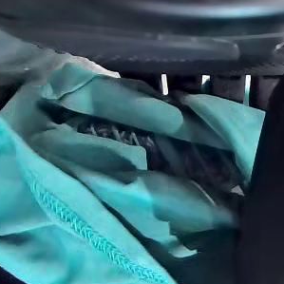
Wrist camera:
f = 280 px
At what distance from the camera does the teal folds @ [67, 202] appear (mm)?
95 millimeters
I'm trying to figure out if the spot at [43, 13] or the spot at [82, 203] is closer to the camera. Which?
the spot at [43, 13]
I want to know how far the spot at [116, 60] is from the camera. (in mm)
75 millimeters
How far is the spot at [270, 254] from where the picture was taken (mm)?
61 millimeters
please estimate depth for the spot at [275, 181]
(in mm)
59 millimeters
